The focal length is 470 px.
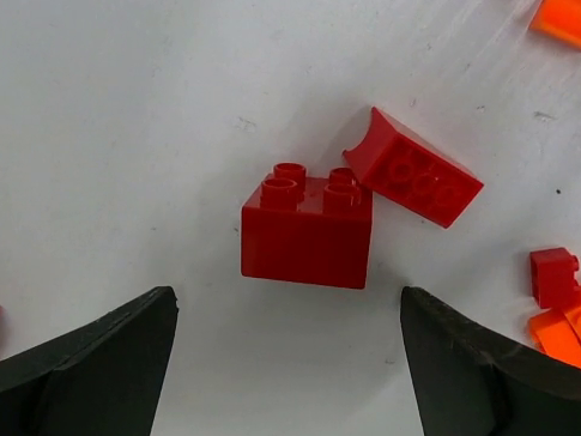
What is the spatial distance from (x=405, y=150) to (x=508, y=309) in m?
0.067

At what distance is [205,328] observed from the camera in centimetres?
16.6

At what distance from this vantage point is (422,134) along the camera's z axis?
0.426ft

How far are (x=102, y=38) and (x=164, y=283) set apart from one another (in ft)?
0.256

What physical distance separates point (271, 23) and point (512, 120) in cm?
6.9

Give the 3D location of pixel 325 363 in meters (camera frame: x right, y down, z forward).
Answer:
(0.012, 0.052, 0.163)

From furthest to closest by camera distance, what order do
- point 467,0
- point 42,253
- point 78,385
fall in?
point 42,253
point 467,0
point 78,385

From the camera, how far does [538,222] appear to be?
133 mm

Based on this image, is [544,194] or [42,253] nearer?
[544,194]

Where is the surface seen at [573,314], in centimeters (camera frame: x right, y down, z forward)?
(8.3, 2.8, 13.2)

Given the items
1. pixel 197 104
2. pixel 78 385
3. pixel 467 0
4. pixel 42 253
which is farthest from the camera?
pixel 42 253

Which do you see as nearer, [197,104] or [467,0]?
[467,0]

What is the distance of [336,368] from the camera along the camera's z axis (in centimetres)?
16.3

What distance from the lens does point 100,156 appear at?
0.488ft

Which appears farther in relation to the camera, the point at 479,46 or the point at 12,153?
the point at 12,153

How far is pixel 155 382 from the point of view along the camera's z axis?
130mm

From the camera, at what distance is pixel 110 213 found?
0.510 ft

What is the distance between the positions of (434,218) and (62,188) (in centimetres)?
11.7

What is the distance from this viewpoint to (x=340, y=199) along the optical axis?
0.113 m

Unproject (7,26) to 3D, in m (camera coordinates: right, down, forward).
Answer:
(-0.081, -0.055, 0.139)

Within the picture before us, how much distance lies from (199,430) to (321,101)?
5.40 inches

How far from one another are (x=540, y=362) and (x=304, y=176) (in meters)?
0.075

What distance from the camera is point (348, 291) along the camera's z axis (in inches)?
5.95
